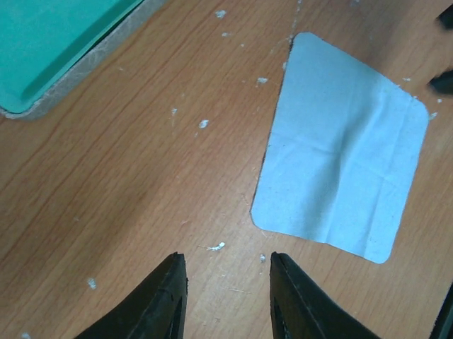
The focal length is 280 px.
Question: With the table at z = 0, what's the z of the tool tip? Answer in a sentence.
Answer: The fingertips are 2.6 in off the table.

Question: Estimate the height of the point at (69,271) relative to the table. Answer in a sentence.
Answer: Measured up from the table, the point at (69,271) is at 0.0 in.

